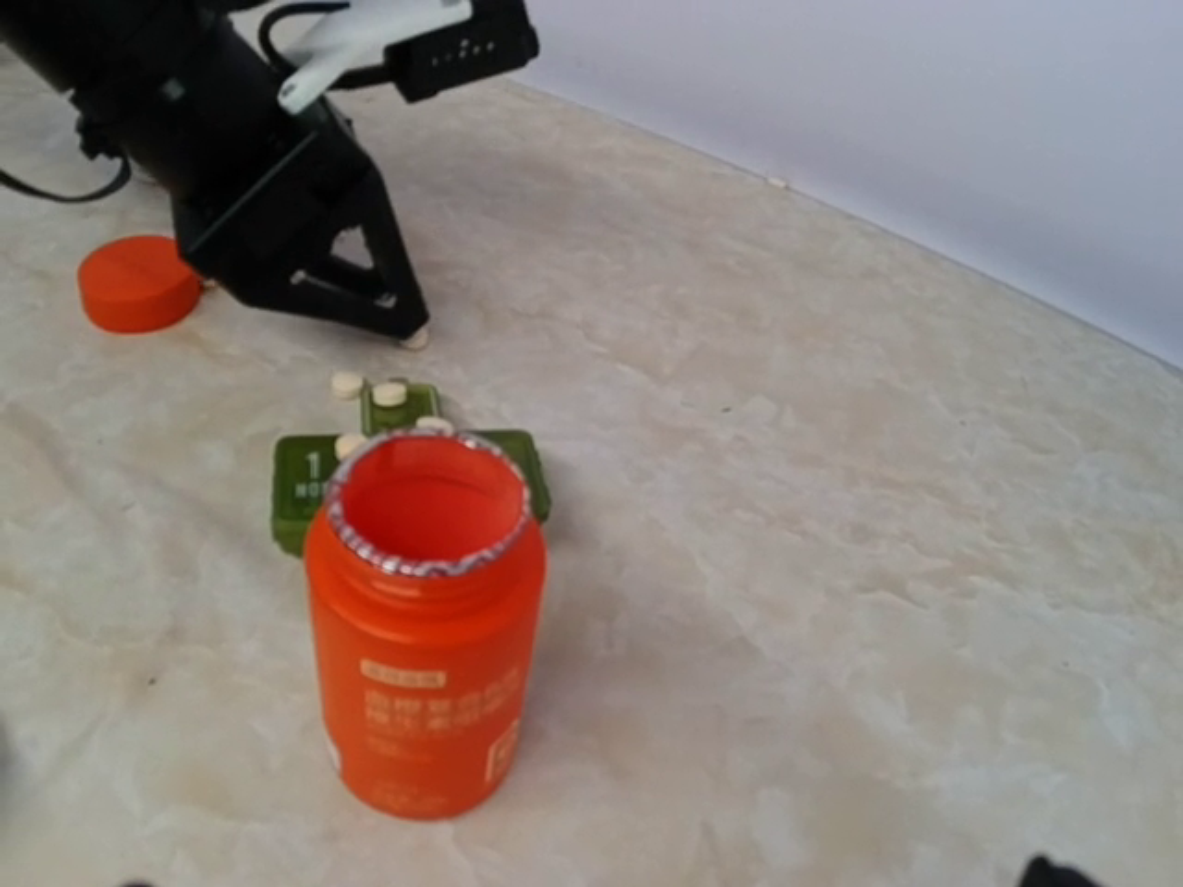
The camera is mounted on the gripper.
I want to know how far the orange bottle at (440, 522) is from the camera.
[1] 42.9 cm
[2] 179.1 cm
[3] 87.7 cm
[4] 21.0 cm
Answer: 4
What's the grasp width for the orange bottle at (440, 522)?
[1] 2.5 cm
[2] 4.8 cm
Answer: 2
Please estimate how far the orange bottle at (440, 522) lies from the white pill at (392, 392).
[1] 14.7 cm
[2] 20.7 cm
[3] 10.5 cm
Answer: 1
